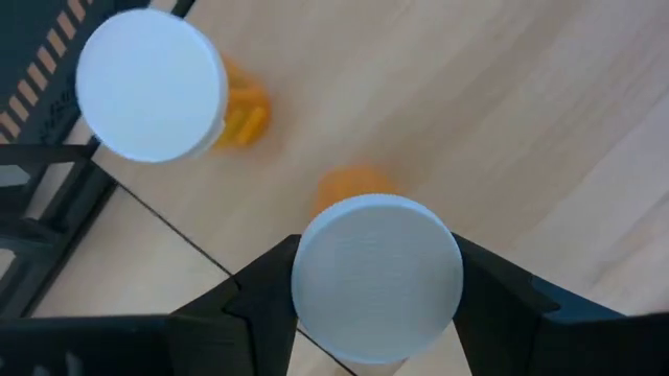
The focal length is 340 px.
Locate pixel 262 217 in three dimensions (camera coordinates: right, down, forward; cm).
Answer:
(-3.8, 1.3, 17.2)

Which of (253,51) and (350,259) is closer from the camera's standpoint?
(350,259)

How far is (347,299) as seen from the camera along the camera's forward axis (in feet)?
0.270

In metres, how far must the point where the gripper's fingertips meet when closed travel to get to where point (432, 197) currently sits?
0.068

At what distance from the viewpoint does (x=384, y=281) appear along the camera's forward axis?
0.082 m

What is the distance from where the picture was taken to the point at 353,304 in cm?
8.3

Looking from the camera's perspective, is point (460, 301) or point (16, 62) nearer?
point (460, 301)

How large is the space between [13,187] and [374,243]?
251mm

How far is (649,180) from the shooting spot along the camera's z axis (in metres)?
0.197

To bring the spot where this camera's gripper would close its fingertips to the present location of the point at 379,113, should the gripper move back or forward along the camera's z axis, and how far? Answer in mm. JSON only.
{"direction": "forward", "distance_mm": 50}

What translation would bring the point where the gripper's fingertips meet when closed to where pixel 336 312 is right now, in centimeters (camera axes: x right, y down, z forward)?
(-1.1, 1.1, -2.6)

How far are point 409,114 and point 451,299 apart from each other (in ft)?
0.323

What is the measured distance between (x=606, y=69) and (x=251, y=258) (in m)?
0.190

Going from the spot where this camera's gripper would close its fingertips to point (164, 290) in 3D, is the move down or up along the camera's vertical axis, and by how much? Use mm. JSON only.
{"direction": "down", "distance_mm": 49}

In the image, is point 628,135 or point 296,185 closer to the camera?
point 296,185

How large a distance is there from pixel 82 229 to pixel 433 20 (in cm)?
24.6

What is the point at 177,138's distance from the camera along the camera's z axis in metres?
0.097

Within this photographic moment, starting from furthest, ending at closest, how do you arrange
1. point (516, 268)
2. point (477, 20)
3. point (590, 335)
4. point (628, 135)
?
1. point (628, 135)
2. point (477, 20)
3. point (516, 268)
4. point (590, 335)

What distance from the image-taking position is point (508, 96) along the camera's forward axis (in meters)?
0.154

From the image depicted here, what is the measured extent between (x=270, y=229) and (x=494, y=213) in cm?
11.1

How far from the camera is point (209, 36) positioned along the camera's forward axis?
16.0 centimetres

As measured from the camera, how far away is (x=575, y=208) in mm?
203

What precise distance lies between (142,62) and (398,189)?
4.56 inches

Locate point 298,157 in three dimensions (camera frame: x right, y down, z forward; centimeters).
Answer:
(-1.9, -1.7, 16.6)

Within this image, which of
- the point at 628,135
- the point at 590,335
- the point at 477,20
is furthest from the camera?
the point at 628,135

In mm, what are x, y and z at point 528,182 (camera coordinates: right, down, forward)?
(90, -4, 160)

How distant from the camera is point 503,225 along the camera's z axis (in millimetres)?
164
